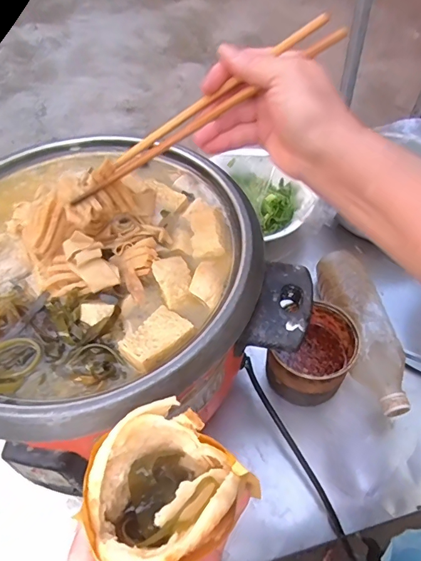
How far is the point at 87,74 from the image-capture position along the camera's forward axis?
236.7 centimetres

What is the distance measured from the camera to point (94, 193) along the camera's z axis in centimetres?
34.4

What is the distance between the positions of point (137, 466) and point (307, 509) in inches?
11.98

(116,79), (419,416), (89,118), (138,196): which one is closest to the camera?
(138,196)

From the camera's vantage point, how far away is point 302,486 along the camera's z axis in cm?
49.8

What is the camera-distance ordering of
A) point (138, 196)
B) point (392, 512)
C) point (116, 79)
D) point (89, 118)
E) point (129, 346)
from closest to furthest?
point (129, 346)
point (138, 196)
point (392, 512)
point (89, 118)
point (116, 79)

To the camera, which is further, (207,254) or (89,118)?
(89,118)

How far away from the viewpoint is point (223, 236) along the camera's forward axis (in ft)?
1.280

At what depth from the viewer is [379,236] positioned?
30.5 centimetres

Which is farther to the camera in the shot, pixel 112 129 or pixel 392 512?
pixel 112 129

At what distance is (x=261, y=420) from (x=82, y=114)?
6.468 feet

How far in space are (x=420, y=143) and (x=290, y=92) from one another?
51.9cm

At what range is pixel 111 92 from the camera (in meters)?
2.404

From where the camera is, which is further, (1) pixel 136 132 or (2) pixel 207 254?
(1) pixel 136 132

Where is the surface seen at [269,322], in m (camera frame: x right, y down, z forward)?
(0.052, 0.037, 0.376)

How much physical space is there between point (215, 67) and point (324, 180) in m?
0.111

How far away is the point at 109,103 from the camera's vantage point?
2111 mm

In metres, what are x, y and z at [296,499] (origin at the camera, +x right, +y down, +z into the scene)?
(0.098, 0.252, 0.489)

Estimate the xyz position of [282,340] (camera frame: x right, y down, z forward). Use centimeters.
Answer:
(6.3, 5.3, 37.5)

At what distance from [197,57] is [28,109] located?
96.0cm

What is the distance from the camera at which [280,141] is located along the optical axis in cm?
29.5

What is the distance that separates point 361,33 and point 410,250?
0.769 meters

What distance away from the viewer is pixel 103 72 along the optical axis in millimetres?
2380
